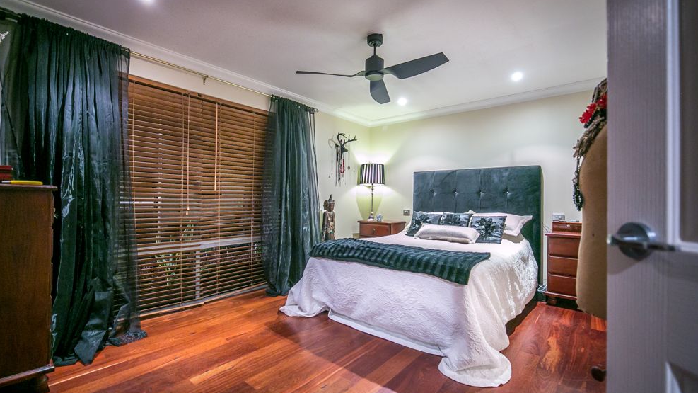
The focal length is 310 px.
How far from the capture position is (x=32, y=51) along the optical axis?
2177mm

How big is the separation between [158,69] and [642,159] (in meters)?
3.55

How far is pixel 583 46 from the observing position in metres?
2.77

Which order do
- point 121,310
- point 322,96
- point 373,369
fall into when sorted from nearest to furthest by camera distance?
point 373,369
point 121,310
point 322,96

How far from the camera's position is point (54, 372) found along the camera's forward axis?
196 centimetres

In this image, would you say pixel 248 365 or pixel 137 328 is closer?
pixel 248 365

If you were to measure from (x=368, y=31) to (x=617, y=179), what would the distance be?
2.40m

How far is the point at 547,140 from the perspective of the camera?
380 cm

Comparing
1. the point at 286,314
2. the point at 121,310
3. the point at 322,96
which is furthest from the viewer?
the point at 322,96

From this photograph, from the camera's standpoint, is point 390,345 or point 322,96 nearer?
point 390,345

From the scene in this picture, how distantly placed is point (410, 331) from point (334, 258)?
2.98 feet

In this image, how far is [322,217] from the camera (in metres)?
4.51

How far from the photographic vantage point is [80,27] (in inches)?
96.2

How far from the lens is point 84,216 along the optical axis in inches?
90.6

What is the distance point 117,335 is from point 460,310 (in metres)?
2.64

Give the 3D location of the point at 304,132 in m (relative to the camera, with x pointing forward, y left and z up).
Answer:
(4.07, 0.59, 0.85)

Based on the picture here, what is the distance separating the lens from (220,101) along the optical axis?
11.2 ft

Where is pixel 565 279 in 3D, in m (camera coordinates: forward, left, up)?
(3.27, -2.28, -0.87)

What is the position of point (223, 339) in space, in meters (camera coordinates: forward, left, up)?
(2.44, 1.01, -1.15)

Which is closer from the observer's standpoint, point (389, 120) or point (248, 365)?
point (248, 365)

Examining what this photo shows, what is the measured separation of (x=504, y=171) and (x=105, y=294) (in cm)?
432

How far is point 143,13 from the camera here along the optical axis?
2.32 m

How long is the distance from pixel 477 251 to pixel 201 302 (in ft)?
9.29
